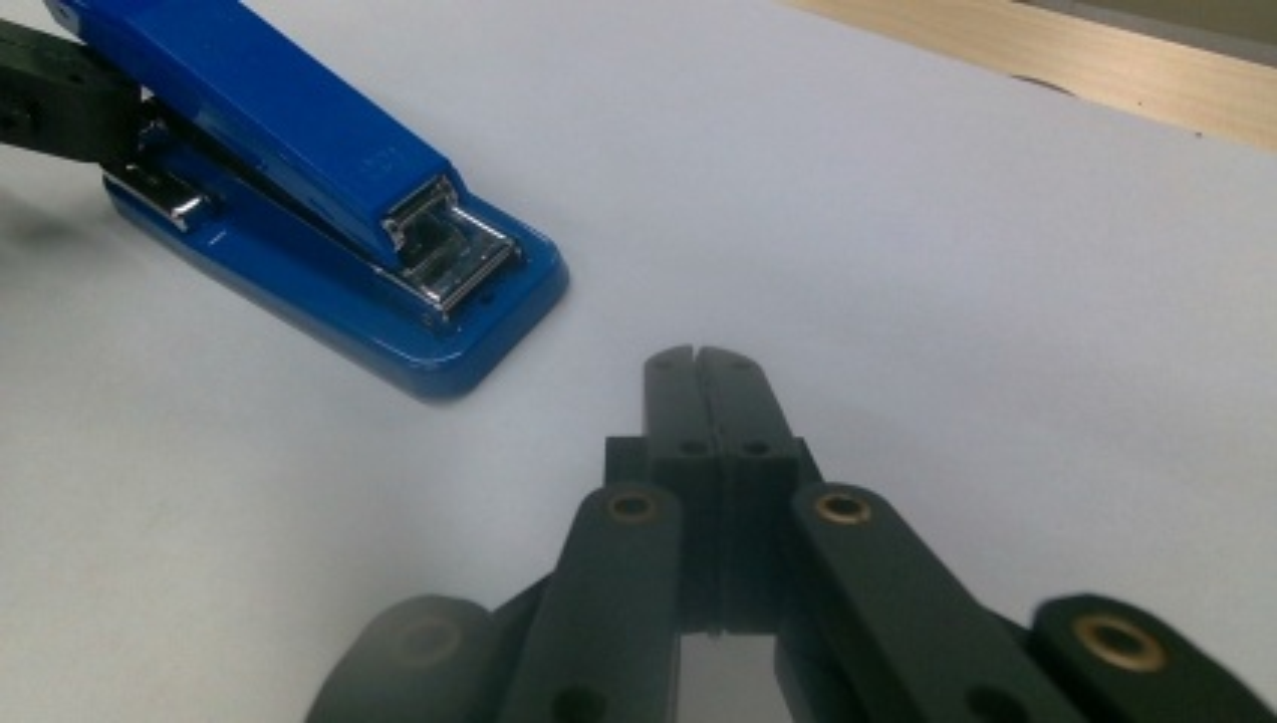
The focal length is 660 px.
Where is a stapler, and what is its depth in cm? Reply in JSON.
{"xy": [269, 173], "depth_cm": 14.2}
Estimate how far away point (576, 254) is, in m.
0.17
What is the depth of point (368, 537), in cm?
12.8
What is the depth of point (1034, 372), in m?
0.15
